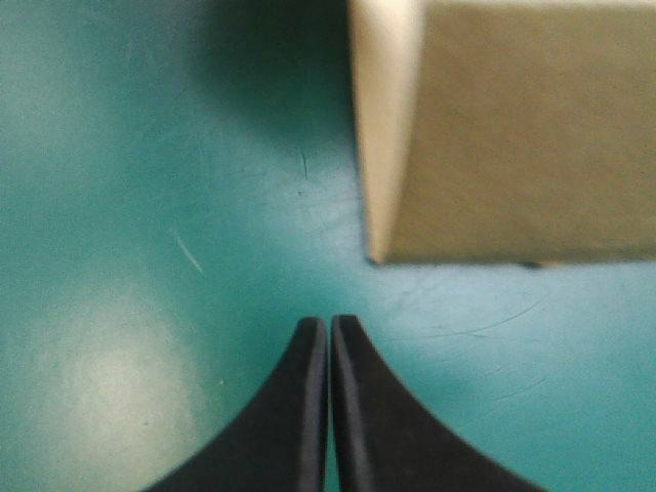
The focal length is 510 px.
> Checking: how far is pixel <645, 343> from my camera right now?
18.0 cm
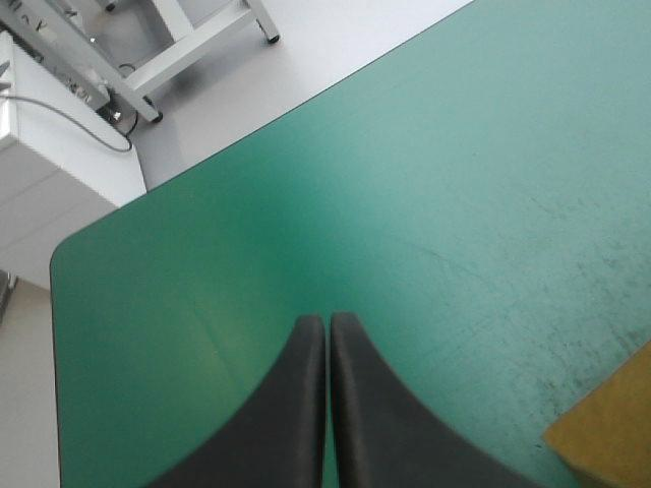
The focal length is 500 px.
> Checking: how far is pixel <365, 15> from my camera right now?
172.0 cm
